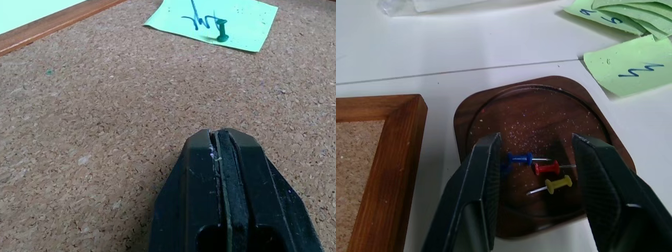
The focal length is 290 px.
What distance is there between the surface at (273, 1) and the green pushpin at (221, 34)? (Unit: inches)
Answer: about 3.1in
What distance is there between the surface at (90, 185) and the surface at (265, 133)? (Unit: inches)
Answer: about 2.9in
What distance is there between the surface at (274, 193) and the surface at (310, 29)? (Unit: inches)
Answer: about 6.4in
What distance is there between the surface at (238, 38) and the surface at (42, 106)? (Unit: inches)
Answer: about 4.7in
